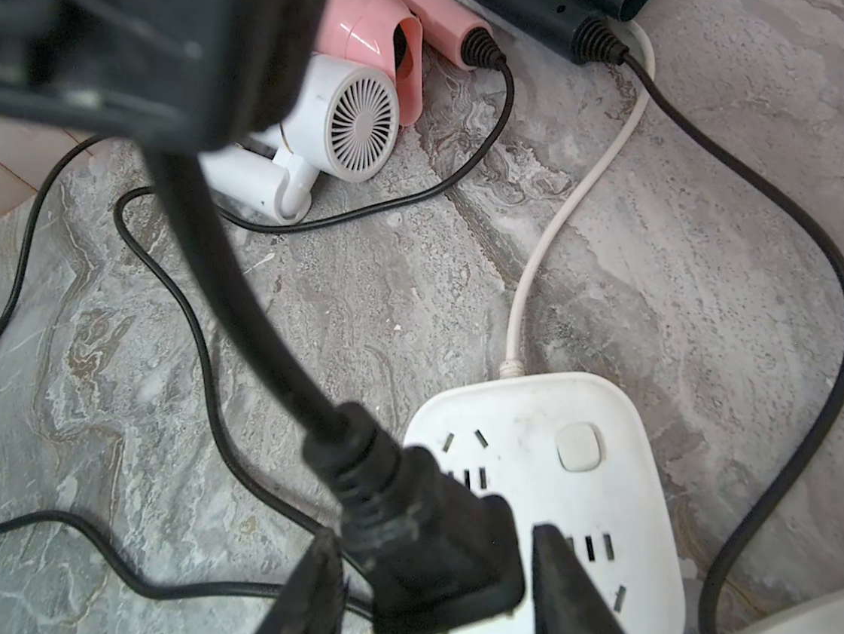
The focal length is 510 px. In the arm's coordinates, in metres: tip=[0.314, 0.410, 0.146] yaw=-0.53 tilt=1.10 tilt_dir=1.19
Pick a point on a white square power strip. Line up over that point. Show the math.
White square power strip: at (578, 448)
Spot straight below the gripper: (443, 555)
Error right in the image ≈ 0.026 m
Error up in the image ≈ 0.044 m
Image right, in the arm's axes = (cos(yaw), sin(yaw)) = (cos(-0.53), sin(-0.53)) = (0.863, -0.506)
Image up, in the arm's axes = (-sin(yaw), cos(yaw)) = (0.506, 0.863)
Move = error right * image right + error up * image up = 0.026 * (0.863, -0.506) + 0.044 * (0.506, 0.863) = (0.045, 0.025) m
Goal = tip + move = (0.314, 0.410) + (0.045, 0.025) = (0.359, 0.435) m
Length of the move = sqrt(0.045^2 + 0.025^2) = 0.051 m
Lined up before moving (within 0.02 m)? 0.051 >= 0.02, so no
